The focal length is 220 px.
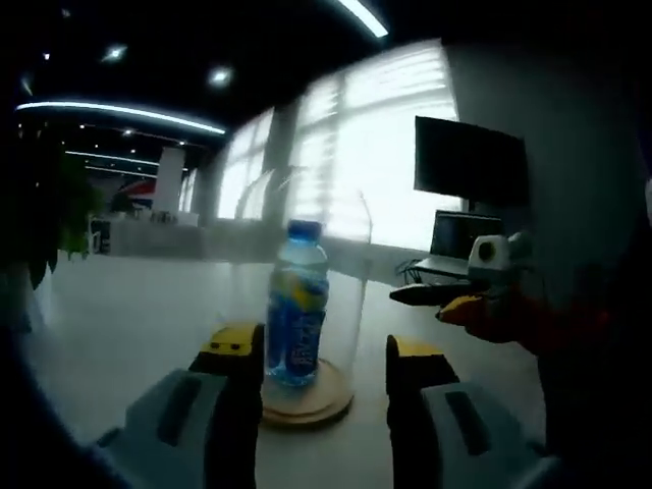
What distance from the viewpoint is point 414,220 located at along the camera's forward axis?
1.382 m

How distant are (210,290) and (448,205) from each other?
1.333 meters

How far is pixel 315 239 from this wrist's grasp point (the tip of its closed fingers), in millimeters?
118

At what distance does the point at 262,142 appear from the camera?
293.3 cm

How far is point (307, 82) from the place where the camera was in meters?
2.377

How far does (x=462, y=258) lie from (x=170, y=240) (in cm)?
140.7

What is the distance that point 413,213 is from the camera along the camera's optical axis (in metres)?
1.389

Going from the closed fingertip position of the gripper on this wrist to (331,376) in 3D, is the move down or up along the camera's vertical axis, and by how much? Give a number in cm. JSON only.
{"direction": "down", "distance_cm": 14.8}

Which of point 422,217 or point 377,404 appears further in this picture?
point 422,217

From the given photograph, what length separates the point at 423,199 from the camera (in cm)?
133.9

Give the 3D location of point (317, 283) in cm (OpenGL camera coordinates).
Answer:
(-1.5, -4.9, -22.5)

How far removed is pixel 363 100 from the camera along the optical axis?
5.665 feet

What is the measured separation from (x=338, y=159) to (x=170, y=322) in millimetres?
1828

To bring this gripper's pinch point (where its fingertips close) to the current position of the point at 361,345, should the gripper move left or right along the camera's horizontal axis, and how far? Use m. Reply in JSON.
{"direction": "right", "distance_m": 0.063}

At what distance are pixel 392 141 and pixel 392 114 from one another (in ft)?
0.845

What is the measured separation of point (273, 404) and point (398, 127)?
1.759 m

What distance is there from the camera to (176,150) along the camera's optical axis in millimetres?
3657

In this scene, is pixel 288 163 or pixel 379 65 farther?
pixel 288 163

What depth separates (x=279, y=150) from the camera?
257.6cm

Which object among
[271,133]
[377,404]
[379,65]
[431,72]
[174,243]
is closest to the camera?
[377,404]

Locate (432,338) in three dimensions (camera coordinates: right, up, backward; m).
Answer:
(0.238, -0.239, -0.429)

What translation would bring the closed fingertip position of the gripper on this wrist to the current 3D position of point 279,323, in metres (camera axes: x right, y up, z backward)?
(-0.054, -0.044, -0.096)

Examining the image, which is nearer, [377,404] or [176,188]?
[377,404]

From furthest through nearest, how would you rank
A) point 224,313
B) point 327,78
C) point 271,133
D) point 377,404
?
point 271,133 > point 327,78 > point 224,313 > point 377,404

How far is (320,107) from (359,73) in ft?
1.951

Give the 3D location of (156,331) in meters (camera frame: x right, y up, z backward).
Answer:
(-0.328, -0.177, -0.276)

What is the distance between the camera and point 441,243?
0.955m
